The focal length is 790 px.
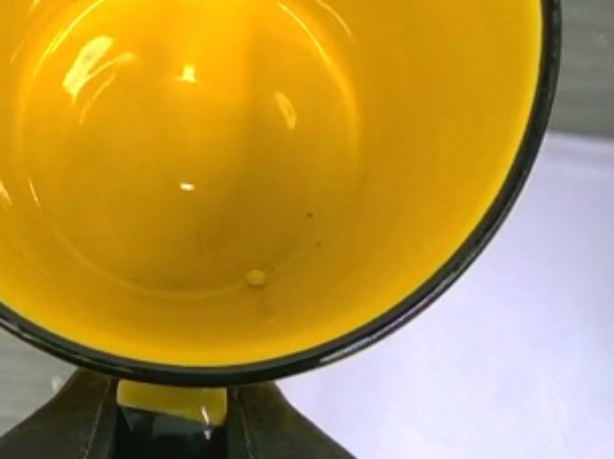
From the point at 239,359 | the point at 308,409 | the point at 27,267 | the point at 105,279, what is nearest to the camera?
the point at 239,359

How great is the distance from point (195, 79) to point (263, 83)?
0.013m

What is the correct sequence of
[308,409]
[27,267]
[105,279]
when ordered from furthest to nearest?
[308,409]
[105,279]
[27,267]

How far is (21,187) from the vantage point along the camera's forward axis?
131 mm

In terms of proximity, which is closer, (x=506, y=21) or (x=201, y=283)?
(x=506, y=21)

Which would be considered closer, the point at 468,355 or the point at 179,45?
the point at 179,45

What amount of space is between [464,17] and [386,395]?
187 millimetres

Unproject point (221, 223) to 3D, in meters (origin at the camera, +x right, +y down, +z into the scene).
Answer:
(-0.016, -0.001, 0.145)

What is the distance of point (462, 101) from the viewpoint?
0.118 m

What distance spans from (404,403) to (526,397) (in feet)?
0.137

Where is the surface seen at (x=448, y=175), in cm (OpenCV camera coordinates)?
(1.9, -0.8, 11.6)

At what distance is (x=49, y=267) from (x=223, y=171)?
0.125ft

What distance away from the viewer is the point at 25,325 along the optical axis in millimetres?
87

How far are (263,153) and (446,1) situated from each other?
0.142 ft

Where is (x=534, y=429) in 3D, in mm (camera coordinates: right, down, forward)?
(78, 70, 284)

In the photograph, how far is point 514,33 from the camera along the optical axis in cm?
10.7

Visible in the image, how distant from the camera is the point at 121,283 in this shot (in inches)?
5.54

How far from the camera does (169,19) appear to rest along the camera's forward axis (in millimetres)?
143

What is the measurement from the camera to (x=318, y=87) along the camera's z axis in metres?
0.147

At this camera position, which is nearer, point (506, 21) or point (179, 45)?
point (506, 21)

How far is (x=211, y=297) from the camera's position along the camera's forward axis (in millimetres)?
142

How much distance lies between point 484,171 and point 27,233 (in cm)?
7.3

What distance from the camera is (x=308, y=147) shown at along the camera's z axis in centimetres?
14.7
